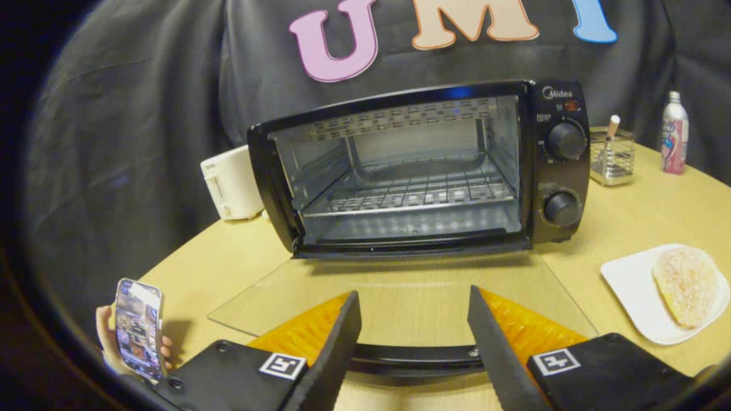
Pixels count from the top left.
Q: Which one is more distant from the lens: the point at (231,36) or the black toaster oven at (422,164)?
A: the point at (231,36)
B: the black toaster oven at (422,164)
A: A
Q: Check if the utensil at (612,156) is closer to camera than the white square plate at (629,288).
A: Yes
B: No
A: B
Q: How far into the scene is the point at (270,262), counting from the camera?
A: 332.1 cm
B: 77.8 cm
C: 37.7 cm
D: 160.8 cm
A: C
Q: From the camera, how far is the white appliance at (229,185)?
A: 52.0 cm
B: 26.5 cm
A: A
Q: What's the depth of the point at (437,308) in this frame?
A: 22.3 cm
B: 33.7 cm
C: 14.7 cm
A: A
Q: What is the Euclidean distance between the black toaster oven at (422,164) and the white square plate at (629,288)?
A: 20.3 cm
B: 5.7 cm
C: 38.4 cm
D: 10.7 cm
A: C
